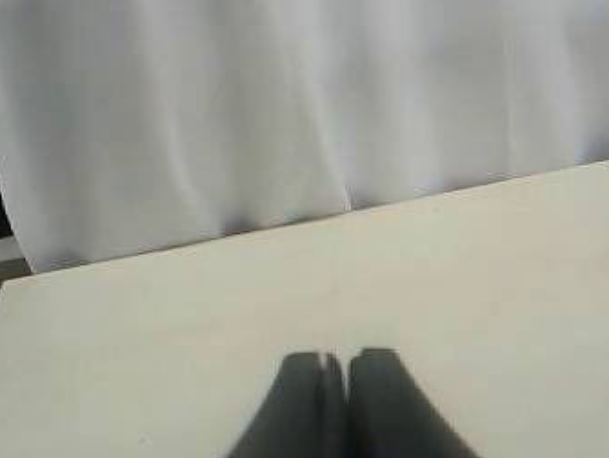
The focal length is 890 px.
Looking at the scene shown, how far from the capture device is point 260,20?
0.632m

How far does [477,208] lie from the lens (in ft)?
2.219

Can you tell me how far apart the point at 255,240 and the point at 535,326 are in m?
0.252

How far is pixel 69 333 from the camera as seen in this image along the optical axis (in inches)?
24.31

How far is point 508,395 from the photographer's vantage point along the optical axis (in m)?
0.468

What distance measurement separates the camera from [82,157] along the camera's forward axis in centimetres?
67.3

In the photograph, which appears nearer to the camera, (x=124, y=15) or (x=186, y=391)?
(x=186, y=391)

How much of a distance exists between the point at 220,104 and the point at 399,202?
6.38 inches

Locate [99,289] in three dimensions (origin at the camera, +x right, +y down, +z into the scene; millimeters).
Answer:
(-151, 45, 669)

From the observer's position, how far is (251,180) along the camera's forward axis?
694mm

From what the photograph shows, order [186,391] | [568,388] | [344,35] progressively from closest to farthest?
[568,388] → [186,391] → [344,35]

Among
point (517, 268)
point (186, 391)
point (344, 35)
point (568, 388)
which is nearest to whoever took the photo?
point (568, 388)

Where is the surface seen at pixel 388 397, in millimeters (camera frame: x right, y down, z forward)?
(9, 19, 99)

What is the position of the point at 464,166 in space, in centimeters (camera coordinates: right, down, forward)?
(12.8, -5.0, 70.8)

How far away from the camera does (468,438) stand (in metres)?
0.443

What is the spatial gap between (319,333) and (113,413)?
0.428 feet

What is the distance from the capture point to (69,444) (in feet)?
1.649

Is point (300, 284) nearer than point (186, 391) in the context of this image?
No

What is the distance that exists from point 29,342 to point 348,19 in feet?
1.042

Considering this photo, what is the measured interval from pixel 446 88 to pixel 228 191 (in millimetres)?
187

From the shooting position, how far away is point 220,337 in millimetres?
576

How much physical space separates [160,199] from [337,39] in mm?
182

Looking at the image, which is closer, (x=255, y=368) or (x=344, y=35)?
(x=255, y=368)
